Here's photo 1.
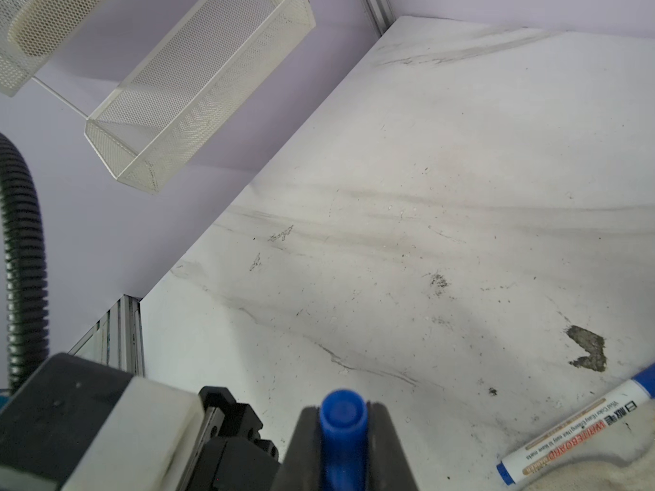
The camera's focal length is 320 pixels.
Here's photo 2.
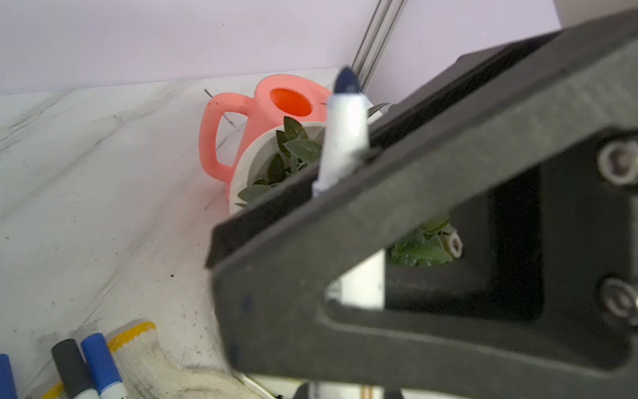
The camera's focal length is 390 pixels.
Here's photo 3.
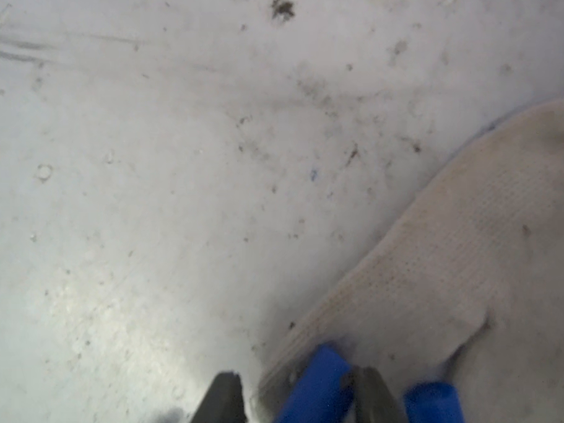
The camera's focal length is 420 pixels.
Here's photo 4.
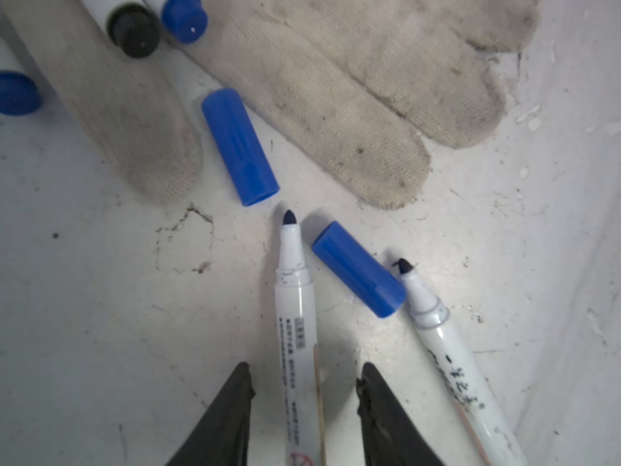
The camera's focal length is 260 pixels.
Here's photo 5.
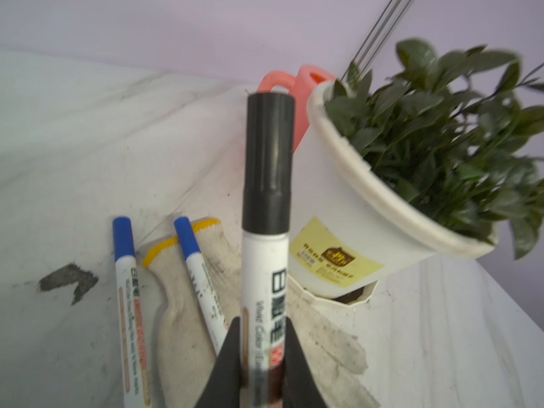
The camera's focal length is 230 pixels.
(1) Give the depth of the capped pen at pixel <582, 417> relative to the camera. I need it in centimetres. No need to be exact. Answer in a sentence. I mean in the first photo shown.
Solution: The distance from the camera to the capped pen at pixel <582, 417> comes out to 20 cm.
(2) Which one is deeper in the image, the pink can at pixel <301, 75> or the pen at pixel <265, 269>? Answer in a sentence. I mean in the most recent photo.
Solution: Of the pen at pixel <265, 269> and the pink can at pixel <301, 75>, the more remote from the camera is the pink can.
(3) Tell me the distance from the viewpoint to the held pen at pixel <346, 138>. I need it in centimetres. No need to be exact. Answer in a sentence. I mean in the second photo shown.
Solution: The estimated depth of the held pen at pixel <346, 138> from the camera is 6 cm.
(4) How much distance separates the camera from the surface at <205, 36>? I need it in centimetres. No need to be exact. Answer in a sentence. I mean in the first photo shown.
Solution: The surface at <205, 36> appears at a camera distance of 47 cm.
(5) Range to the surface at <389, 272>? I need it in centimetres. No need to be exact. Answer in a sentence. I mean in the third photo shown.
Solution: The depth of the surface at <389, 272> is 10 cm.
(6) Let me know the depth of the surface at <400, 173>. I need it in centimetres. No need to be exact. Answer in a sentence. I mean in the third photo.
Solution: The distance from the camera to the surface at <400, 173> is 11 cm.
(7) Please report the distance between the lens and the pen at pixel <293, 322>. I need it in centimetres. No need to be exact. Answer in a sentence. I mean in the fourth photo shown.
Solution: Along the camera's viewing axis, the pen at pixel <293, 322> is 9 cm out.
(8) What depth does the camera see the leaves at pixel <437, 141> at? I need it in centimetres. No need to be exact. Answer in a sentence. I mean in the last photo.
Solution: The leaves at pixel <437, 141> appear at a camera distance of 15 cm.
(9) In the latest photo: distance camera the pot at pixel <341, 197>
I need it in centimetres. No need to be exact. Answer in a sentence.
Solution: The scene depth at the pot at pixel <341, 197> is 15 cm.
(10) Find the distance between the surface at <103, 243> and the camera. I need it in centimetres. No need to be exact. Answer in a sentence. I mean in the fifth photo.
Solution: The distance from the camera to the surface at <103, 243> is 18 cm.
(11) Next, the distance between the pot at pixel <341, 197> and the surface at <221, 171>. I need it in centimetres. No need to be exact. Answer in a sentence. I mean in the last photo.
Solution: The real-world distance between the pot at pixel <341, 197> and the surface at <221, 171> is approximately 17 cm.
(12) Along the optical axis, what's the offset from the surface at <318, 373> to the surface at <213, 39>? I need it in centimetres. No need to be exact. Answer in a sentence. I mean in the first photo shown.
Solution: Compared with the surface at <318, 373>, the surface at <213, 39> is farther from the lens by 14 cm.
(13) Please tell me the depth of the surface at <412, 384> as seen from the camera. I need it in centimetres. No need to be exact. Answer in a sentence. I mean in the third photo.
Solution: Measured from the camera, the surface at <412, 384> is 11 cm away.
